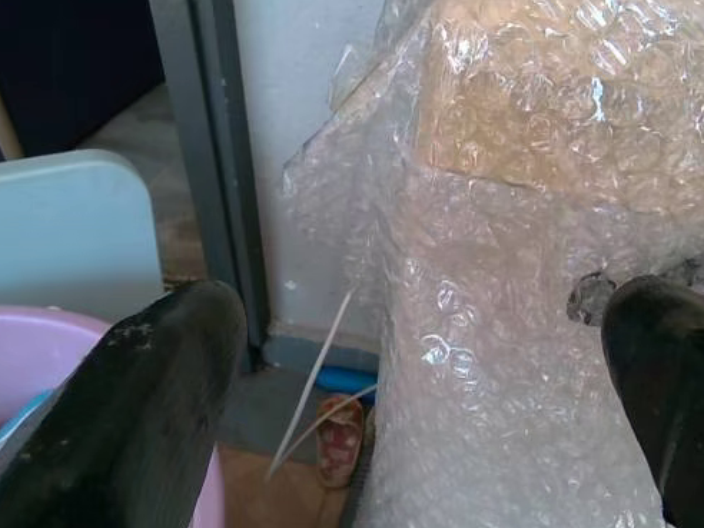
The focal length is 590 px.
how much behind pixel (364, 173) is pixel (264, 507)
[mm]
Approximately 686mm.

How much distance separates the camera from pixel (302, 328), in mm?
Its depth is about 980mm.

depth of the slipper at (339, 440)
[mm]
Approximately 903mm.

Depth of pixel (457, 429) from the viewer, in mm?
I'd estimate 202mm.

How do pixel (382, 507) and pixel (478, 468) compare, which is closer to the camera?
Pixel (478, 468) is the nearer one.

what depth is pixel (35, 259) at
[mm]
Looks like 416mm.

